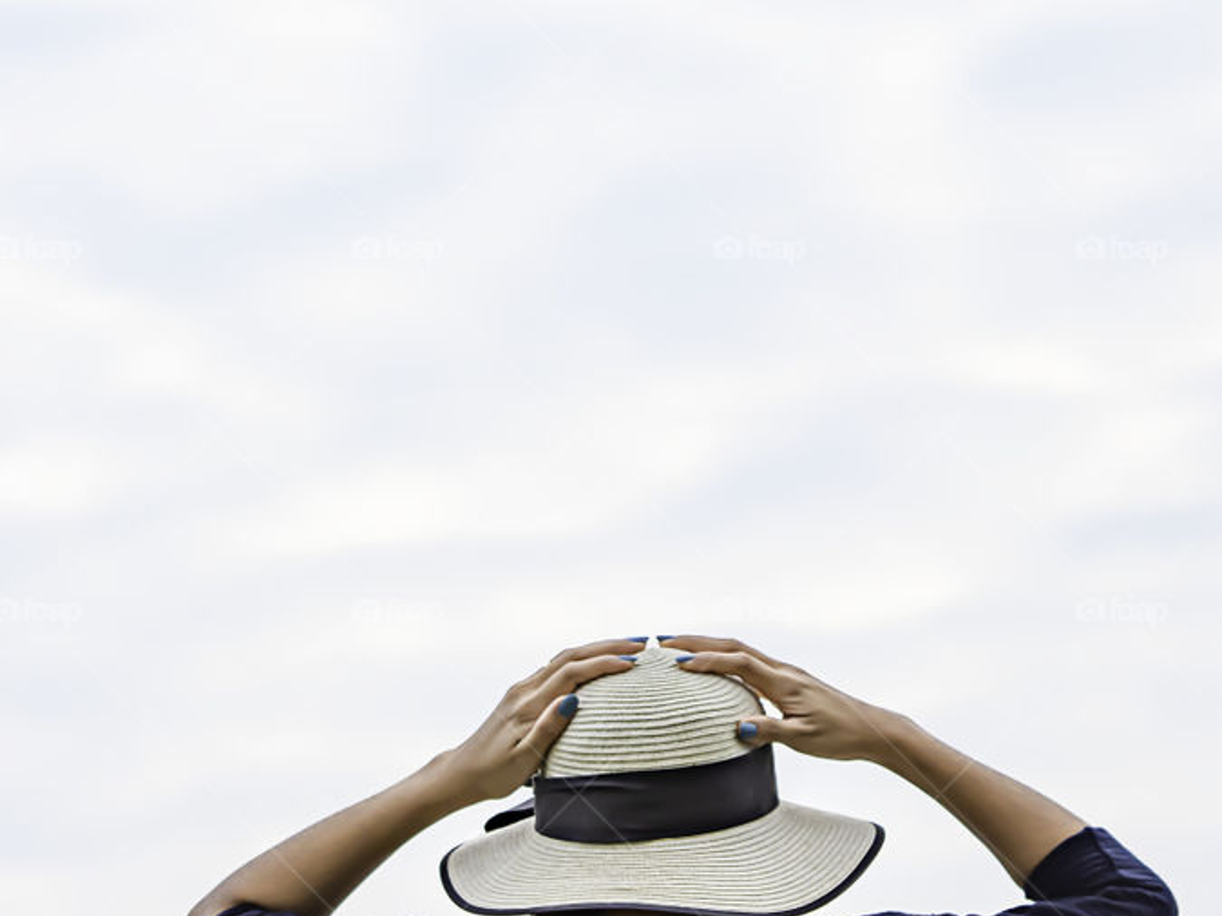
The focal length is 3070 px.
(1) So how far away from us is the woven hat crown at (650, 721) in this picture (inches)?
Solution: 99.7 inches
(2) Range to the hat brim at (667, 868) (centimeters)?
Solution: 244.7 centimeters
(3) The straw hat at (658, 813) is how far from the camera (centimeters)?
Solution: 249.9 centimeters
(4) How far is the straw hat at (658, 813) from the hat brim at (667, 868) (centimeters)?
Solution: 6.4 centimeters
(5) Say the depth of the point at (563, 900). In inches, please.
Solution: 95.0 inches
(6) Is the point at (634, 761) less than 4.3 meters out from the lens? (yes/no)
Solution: Yes
